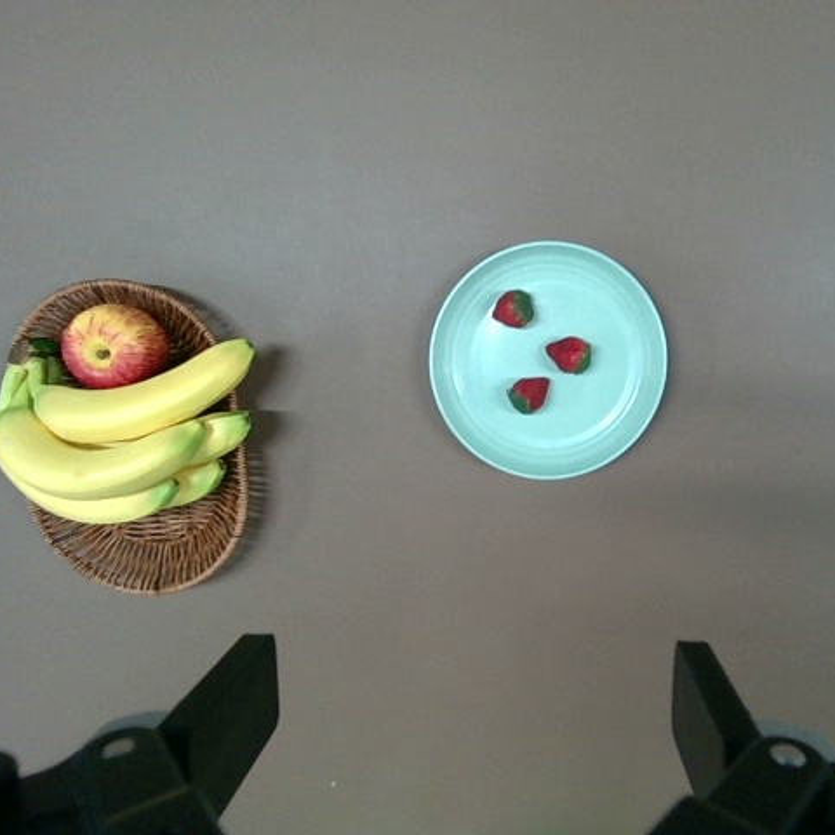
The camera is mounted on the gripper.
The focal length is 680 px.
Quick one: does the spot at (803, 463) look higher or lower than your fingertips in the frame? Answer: higher
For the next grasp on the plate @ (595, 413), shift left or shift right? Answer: right
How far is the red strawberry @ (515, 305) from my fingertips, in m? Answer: 0.416
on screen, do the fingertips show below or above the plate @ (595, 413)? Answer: below
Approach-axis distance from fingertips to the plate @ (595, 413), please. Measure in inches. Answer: 16.7
